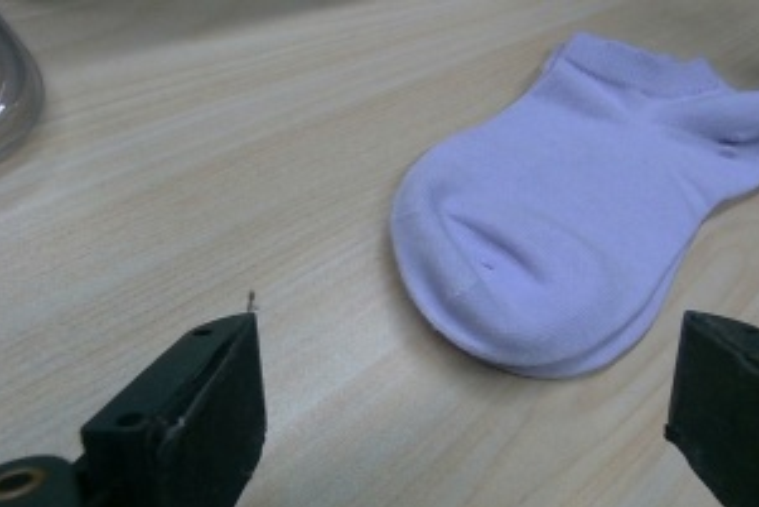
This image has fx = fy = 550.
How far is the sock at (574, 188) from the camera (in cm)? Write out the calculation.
Actual size ≈ 8.6 cm
Opposite edges: (490, 121), (677, 270)
Size in the image = sqrt((677 - 490)^2 + (270 - 121)^2) = 239 px
Depth = focal length * actual size / size in the image = 550 * 8.6 / 239 = 19.8 cm
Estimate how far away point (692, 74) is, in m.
0.241
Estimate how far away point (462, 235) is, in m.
0.169
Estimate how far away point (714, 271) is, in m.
0.195
